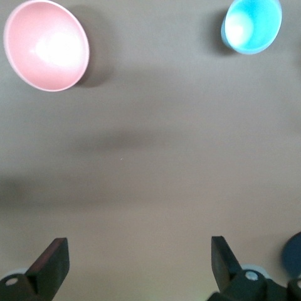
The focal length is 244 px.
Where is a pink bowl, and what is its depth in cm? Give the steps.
Pixel: (47, 45)
Edge pixels: (17, 74), (75, 17)
Apparent span = sqrt((75 - 17)**2 + (74 - 17)**2) = 81 px
Physical span ~ 13.7 cm
Depth = focal length * physical span / apparent span = 244 * 13.7 / 81 = 41.3 cm
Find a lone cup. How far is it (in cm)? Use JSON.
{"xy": [252, 24], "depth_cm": 39.9}
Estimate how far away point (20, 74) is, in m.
0.404
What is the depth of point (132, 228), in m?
0.568
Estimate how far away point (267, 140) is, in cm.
47.4
